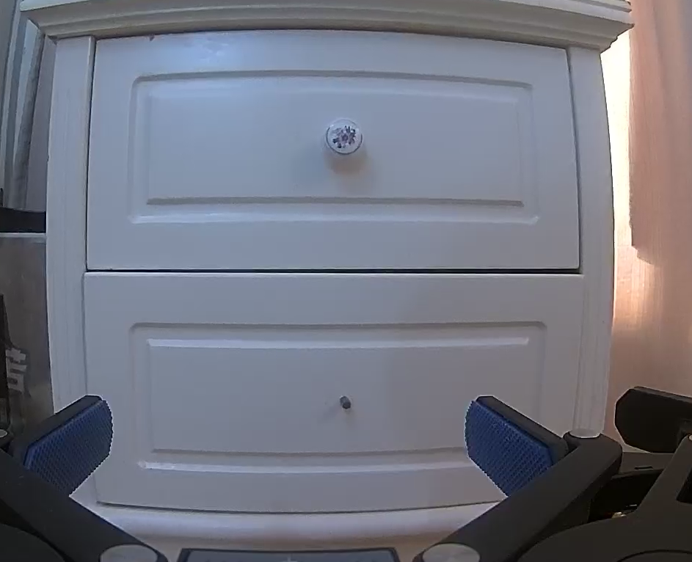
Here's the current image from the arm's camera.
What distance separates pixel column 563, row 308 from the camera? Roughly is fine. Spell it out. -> forty-three centimetres
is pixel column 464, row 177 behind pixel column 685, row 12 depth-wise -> no
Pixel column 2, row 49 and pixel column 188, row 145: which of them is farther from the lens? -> pixel column 2, row 49
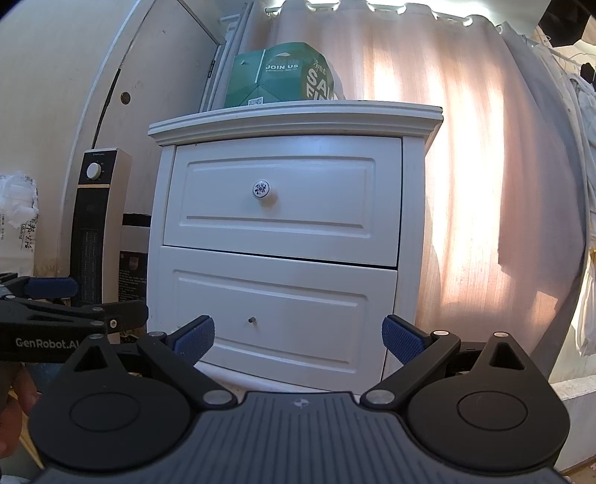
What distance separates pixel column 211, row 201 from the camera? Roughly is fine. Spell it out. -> forty-four centimetres
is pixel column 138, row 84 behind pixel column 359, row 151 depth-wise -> yes
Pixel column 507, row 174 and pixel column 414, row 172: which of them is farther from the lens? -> pixel column 507, row 174
